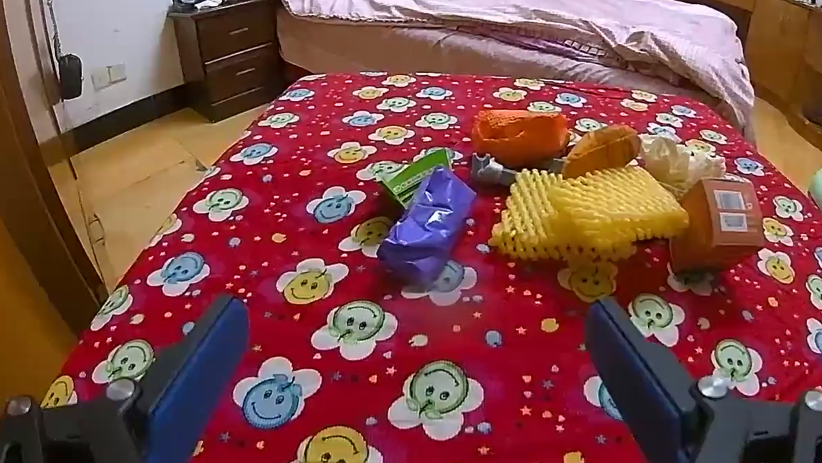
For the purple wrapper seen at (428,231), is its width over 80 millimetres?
No.
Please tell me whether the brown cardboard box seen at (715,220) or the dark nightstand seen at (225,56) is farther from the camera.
The dark nightstand.
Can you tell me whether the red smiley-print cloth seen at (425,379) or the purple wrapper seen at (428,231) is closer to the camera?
The red smiley-print cloth.
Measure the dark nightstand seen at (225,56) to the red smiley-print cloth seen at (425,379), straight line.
Roughly 184.3 centimetres.
